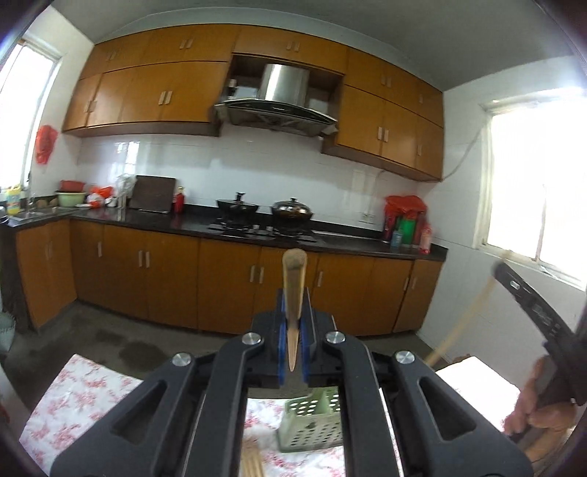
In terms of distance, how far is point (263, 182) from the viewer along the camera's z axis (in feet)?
6.097

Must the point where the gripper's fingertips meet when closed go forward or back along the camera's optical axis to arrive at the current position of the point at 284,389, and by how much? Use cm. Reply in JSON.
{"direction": "forward", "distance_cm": 95.7}

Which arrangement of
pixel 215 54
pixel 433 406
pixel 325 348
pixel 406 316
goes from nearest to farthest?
pixel 433 406 < pixel 325 348 < pixel 215 54 < pixel 406 316

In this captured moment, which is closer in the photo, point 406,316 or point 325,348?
point 325,348

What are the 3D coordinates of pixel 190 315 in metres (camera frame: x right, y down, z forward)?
(-0.698, 0.523, 1.377)

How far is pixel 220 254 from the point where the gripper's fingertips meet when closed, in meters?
1.283

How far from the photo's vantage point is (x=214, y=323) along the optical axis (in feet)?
4.650

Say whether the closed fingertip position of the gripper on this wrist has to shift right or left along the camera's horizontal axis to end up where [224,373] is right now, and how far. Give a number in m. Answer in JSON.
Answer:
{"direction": "left", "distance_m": 0.021}

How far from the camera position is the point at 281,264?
141.5 centimetres

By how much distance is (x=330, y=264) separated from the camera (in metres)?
1.475

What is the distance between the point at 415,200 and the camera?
6.458 ft

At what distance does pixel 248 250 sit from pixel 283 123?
1.004 m

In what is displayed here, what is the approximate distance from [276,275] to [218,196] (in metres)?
0.878

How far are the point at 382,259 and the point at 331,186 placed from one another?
2.673 ft

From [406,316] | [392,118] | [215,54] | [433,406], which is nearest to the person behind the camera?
[433,406]

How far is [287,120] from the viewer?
1.514 m

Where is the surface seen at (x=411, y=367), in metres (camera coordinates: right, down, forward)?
(0.042, 0.045, 0.061)

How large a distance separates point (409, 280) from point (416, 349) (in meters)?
0.642

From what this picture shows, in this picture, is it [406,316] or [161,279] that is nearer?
[161,279]

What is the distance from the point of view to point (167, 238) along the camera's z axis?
1.251 metres

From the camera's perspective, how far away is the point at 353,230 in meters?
2.058

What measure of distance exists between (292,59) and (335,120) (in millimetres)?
638

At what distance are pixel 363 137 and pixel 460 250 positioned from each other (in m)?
1.229

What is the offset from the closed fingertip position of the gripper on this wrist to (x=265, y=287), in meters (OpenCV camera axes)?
(-0.175, 0.272, 1.296)

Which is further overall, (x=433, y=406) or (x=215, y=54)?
(x=215, y=54)

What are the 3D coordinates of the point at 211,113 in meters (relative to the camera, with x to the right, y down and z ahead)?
(-0.565, -0.889, 1.337)

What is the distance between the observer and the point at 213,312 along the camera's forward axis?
4.592ft
